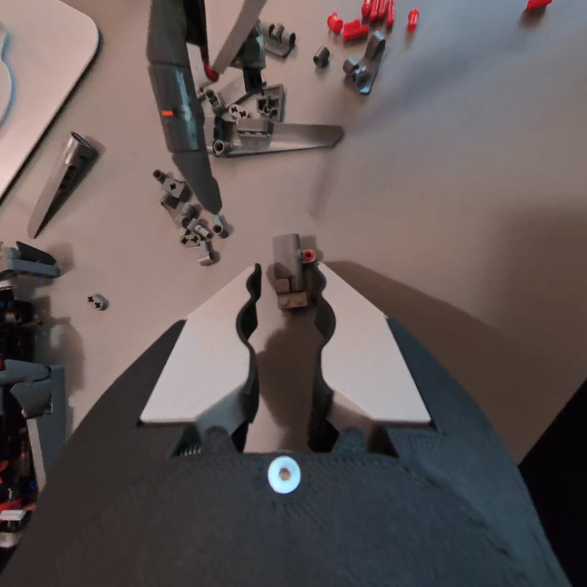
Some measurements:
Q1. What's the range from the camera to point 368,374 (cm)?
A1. 7.4 cm

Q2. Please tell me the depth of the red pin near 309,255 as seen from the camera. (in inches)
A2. 6.0 in

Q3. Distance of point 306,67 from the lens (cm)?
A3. 17.1 cm

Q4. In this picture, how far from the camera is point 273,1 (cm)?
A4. 18.1 cm

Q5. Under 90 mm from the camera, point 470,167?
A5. No

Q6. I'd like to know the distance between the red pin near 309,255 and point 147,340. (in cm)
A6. 12.1 cm

